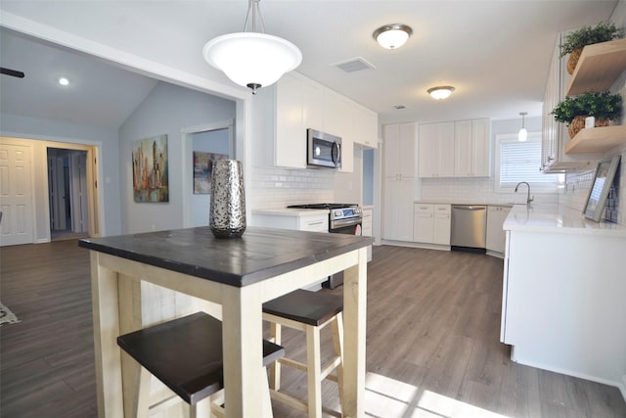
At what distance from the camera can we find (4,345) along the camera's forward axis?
2303mm

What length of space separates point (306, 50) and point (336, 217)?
5.84ft

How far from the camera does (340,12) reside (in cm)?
238

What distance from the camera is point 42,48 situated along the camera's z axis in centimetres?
462

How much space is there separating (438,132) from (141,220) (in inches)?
230

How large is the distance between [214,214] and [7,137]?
716 centimetres

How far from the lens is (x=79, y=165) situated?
8.25 m

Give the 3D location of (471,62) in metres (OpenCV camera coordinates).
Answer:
(1.62, -1.50, 3.33)

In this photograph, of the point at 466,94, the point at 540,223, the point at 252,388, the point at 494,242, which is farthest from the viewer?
the point at 494,242

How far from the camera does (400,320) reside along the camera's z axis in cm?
277

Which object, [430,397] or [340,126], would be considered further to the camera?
[340,126]

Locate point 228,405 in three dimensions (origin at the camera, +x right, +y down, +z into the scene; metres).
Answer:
(-0.22, 0.52, 0.86)

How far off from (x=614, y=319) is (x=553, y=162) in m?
1.46

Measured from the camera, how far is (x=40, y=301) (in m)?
3.15

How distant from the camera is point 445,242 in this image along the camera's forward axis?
232 inches

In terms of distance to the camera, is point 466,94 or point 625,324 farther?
point 466,94

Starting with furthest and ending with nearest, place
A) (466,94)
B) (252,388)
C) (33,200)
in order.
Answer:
(33,200), (466,94), (252,388)

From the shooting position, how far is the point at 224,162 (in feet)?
4.44

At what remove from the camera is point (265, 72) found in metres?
1.60

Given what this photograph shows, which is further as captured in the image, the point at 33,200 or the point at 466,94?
the point at 33,200

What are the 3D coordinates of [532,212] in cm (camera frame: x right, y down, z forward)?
(213, 4, 316)

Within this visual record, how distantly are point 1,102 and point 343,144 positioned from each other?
5.54 m

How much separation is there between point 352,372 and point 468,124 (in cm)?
568
